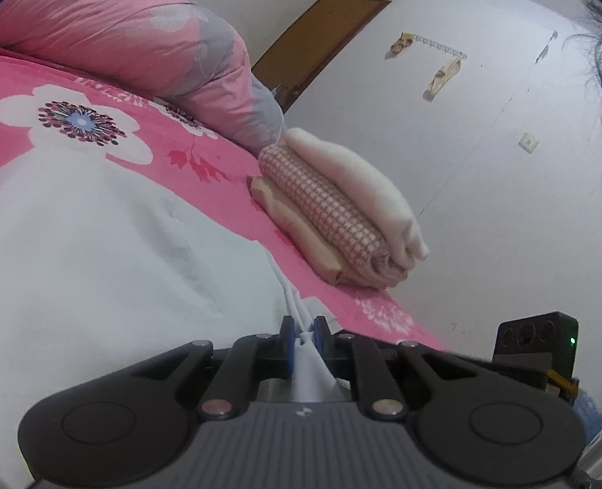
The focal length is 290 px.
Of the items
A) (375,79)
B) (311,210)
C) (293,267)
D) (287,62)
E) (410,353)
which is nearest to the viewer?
(410,353)

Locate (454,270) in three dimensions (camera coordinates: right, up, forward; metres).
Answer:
(0.690, -0.111, 1.162)

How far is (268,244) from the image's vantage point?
38.9 cm

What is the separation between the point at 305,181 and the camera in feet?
1.543

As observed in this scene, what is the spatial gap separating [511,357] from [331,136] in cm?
169.3

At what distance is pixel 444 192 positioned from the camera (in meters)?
1.247

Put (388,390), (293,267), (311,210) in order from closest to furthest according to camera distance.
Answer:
(388,390)
(293,267)
(311,210)

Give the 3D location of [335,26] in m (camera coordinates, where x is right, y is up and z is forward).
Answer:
(0.274, 1.773, 1.836)

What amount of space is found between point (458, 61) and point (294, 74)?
121.7 centimetres

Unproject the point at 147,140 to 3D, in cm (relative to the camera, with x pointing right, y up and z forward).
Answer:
(-23.6, 16.2, 37.9)

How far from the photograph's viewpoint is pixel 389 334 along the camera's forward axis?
383 mm

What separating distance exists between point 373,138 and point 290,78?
944 millimetres

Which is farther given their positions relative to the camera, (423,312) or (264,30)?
(264,30)

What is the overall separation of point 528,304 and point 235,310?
129.3cm

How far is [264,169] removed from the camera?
53.4 cm

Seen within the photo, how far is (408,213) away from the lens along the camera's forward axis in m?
0.397

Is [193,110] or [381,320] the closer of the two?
[381,320]

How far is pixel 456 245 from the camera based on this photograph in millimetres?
1177

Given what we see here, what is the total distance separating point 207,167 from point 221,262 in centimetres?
34.3

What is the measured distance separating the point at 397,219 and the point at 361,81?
1646 millimetres

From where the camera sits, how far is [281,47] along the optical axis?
7.044 feet

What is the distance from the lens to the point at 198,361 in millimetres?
79
